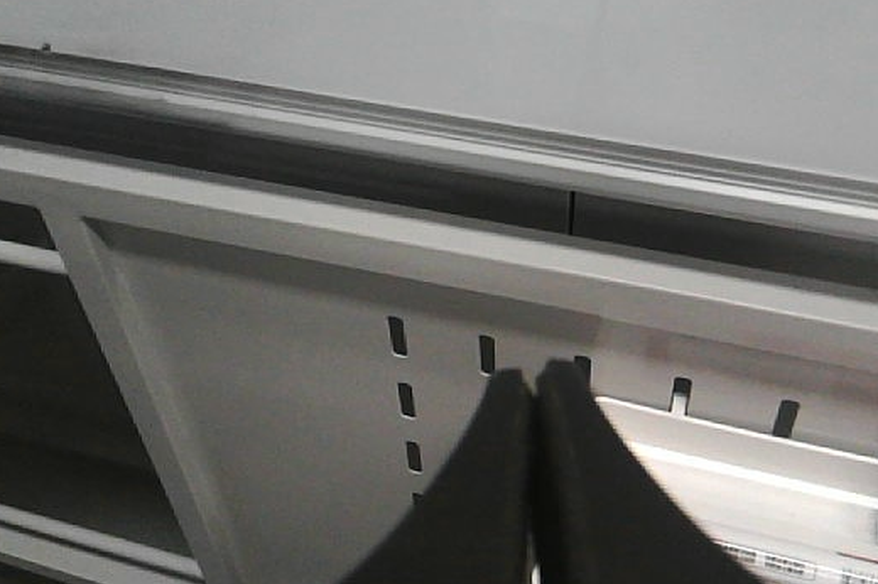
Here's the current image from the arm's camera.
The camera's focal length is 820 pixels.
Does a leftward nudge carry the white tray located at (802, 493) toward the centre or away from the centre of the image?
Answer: toward the centre
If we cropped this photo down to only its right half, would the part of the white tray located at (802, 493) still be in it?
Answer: yes
